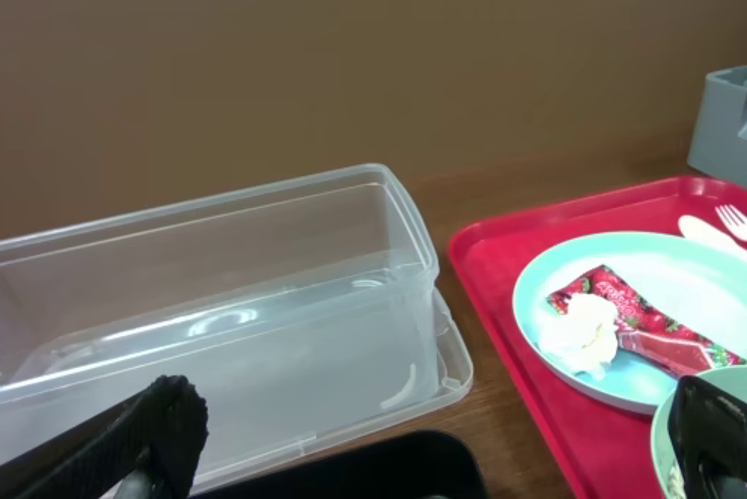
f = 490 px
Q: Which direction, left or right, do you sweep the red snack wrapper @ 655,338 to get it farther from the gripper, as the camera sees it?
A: right
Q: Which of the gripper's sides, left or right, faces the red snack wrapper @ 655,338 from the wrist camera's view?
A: right
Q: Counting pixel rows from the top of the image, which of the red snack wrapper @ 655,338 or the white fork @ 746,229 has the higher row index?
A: the red snack wrapper
